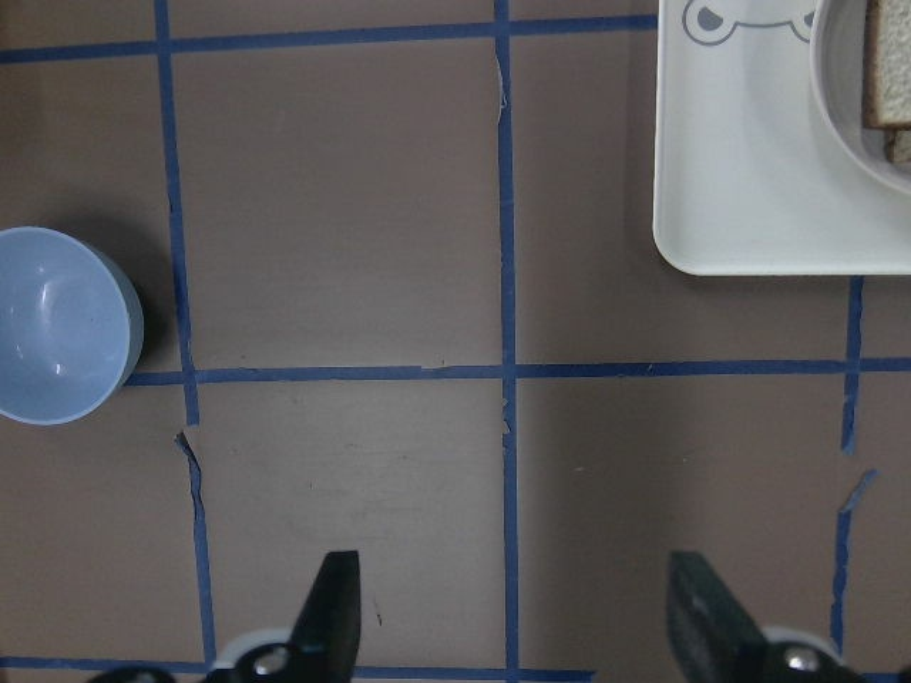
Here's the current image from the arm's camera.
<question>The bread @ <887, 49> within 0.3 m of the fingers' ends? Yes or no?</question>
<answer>no</answer>
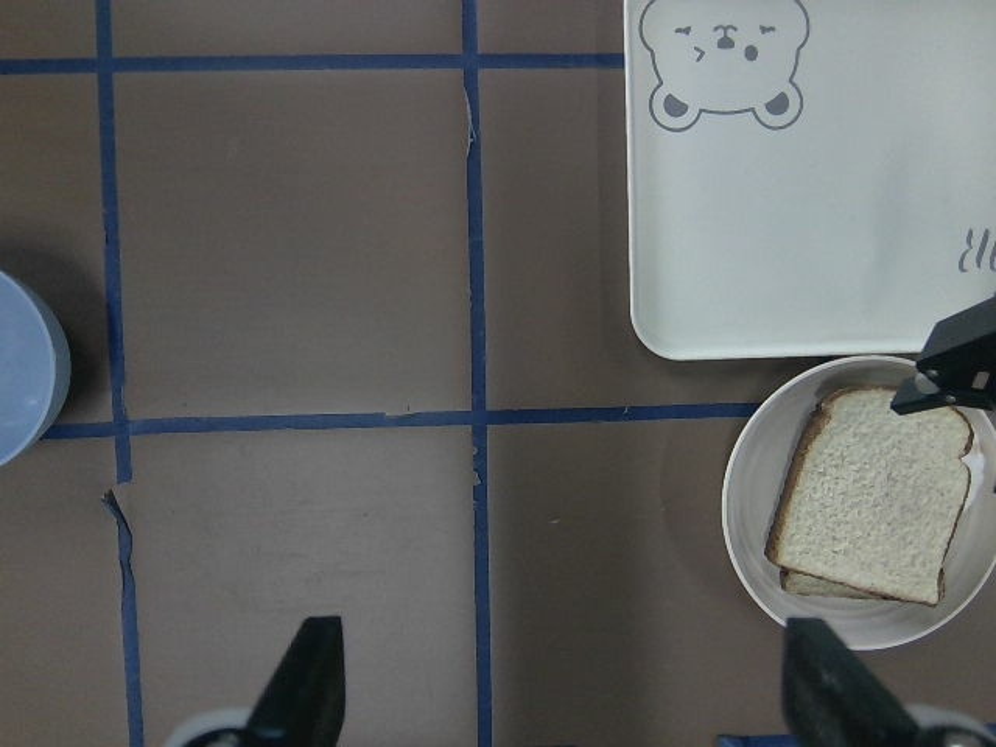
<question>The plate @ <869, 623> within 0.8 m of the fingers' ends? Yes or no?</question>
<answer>yes</answer>
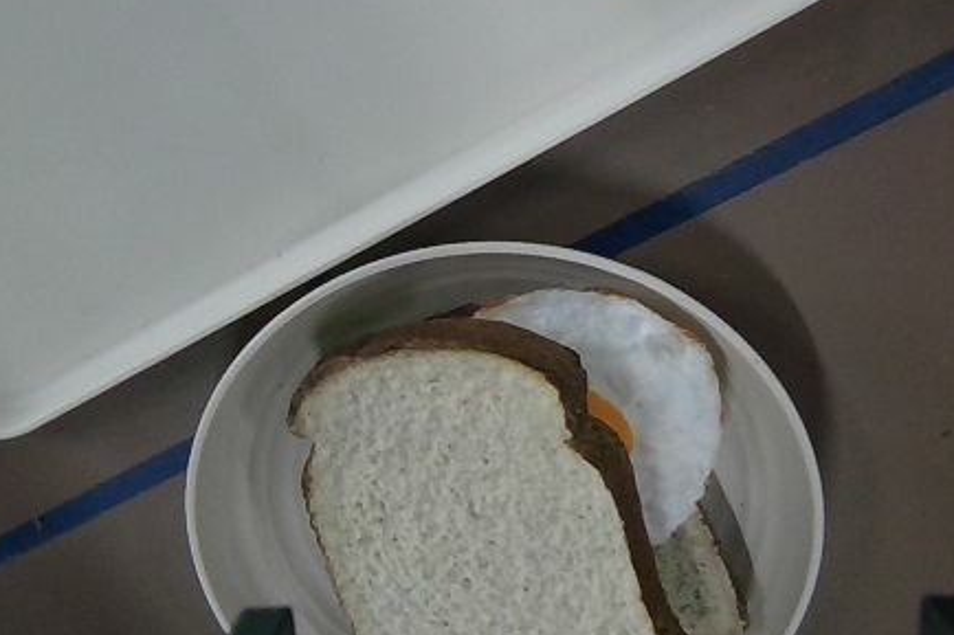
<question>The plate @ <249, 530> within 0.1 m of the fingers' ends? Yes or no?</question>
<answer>no</answer>
